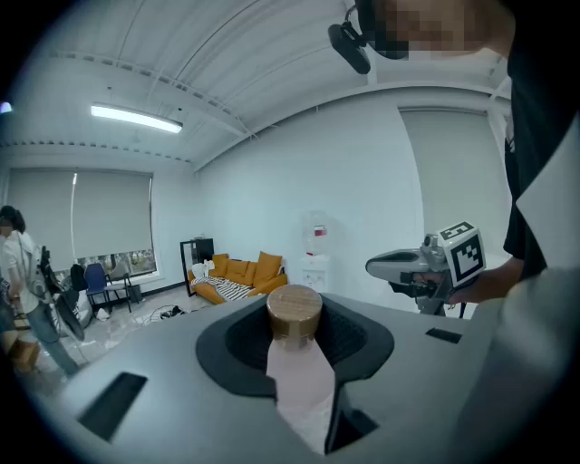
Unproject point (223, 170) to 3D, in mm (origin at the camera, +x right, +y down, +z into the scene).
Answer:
(-1462, -1244, 2648)

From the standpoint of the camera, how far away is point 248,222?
7.601 ft

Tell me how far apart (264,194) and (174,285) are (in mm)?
3119

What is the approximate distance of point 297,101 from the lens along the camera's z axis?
1.535m

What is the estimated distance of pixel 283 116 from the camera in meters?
1.692

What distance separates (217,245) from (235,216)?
0.904 m

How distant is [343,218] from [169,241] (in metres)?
3.684

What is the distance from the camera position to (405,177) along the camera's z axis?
3.892 ft

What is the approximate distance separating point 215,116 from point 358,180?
7.114ft

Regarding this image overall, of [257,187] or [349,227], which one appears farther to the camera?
[257,187]

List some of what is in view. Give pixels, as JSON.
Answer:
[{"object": "container", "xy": [299, 376]}]

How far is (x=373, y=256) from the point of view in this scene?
1.407 metres

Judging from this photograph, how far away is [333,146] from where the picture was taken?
1561mm

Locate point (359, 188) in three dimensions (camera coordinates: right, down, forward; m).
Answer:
(0.796, -0.456, 1.454)

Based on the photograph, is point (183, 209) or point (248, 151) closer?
point (248, 151)

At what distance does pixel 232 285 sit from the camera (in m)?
1.944

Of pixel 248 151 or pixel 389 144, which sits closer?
pixel 389 144

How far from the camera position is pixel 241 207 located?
7.848ft
